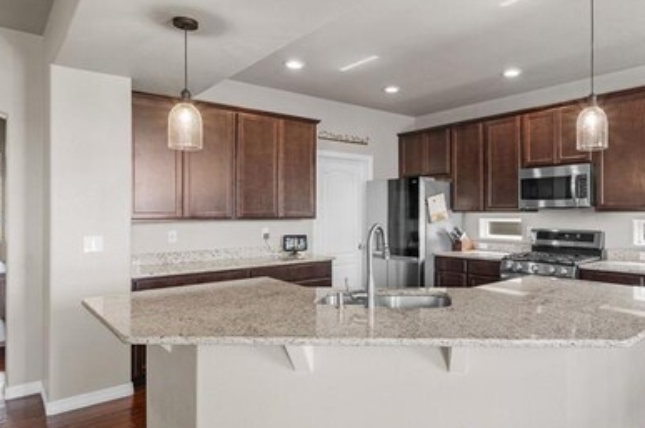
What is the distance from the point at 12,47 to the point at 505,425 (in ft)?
13.4

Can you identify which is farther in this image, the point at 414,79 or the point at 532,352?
the point at 414,79

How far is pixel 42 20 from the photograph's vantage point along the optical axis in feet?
12.1

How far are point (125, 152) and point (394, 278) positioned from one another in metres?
3.07

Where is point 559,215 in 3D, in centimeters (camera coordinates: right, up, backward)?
(241, -2, -453)

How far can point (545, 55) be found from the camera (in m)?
3.73

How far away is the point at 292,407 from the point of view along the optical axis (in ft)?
6.86

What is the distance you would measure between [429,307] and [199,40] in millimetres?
1966

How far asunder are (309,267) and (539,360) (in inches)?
117

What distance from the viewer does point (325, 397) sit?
207 cm

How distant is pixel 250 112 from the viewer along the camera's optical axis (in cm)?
465

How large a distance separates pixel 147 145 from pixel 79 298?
128 cm

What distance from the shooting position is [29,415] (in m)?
3.55

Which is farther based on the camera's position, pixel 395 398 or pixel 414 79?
pixel 414 79

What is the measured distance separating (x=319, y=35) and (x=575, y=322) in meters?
2.76

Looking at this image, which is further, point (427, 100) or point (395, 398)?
point (427, 100)

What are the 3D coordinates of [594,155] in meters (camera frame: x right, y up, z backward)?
(2.45, 0.53, -3.97)

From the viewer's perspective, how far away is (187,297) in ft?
8.39

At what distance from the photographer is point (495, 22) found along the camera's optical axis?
312cm

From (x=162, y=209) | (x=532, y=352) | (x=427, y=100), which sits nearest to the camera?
(x=532, y=352)

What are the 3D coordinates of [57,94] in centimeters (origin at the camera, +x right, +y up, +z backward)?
(-173, 81, -360)

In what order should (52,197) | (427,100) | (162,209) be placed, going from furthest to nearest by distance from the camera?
1. (427,100)
2. (162,209)
3. (52,197)

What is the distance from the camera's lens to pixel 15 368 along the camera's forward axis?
12.8ft
